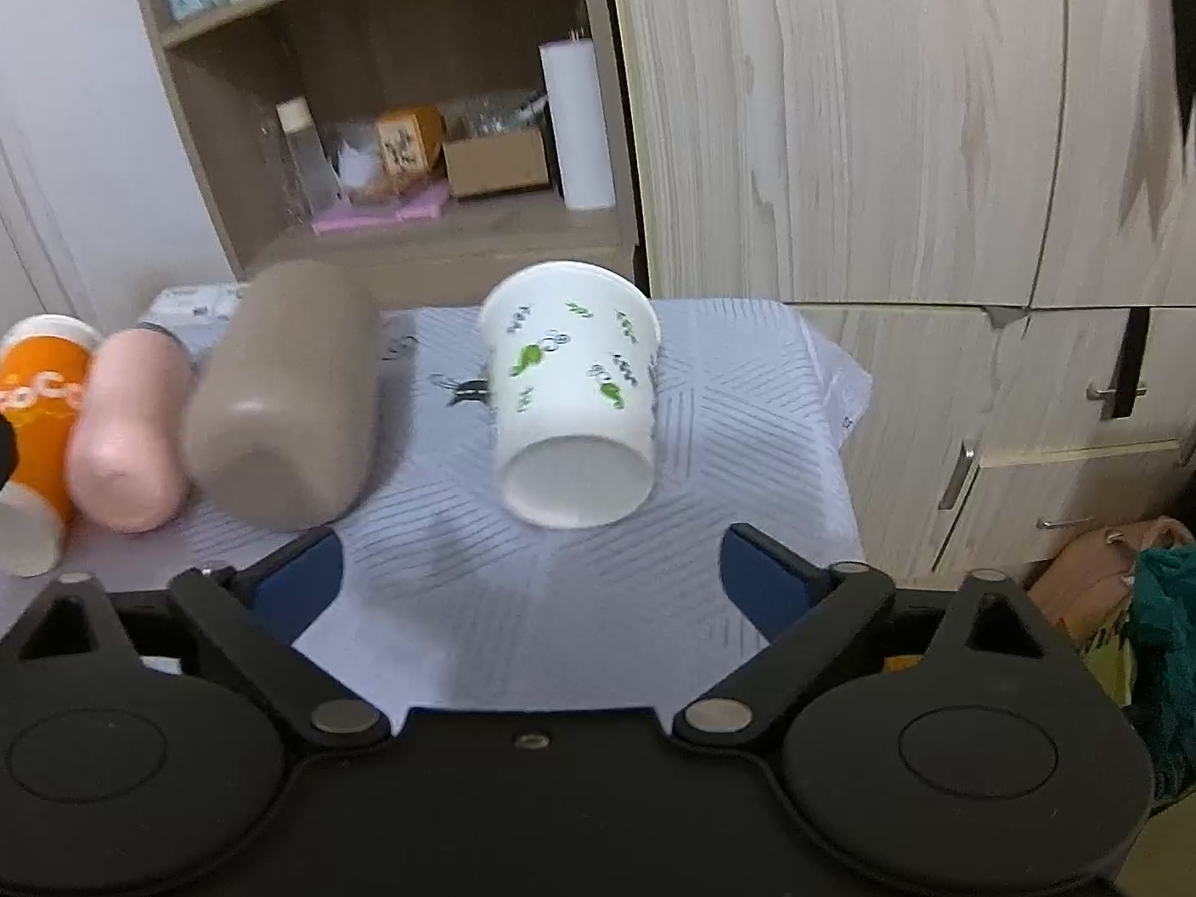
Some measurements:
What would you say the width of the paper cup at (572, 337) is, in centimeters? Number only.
5.6
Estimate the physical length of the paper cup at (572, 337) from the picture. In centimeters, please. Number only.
9.8
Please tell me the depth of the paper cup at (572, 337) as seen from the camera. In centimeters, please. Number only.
21.3
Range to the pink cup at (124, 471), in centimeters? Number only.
22.6
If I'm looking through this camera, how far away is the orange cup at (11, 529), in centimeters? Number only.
22.3
